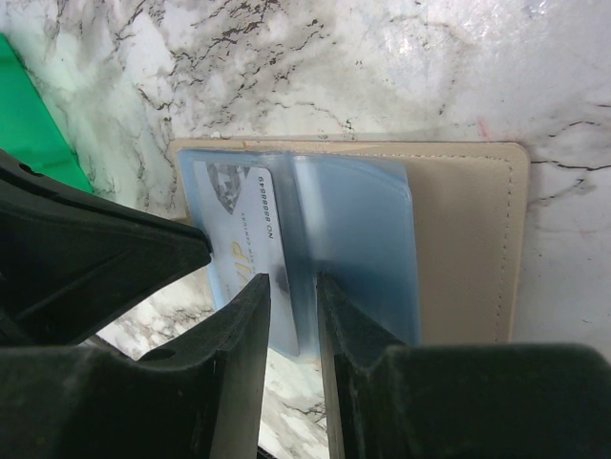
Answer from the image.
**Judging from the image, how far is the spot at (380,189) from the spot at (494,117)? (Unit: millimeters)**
36 millimeters.

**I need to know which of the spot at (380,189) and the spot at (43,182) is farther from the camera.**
The spot at (43,182).

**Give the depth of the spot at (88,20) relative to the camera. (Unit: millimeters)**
201 millimeters.

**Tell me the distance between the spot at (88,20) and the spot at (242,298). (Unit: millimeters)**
189 millimeters.

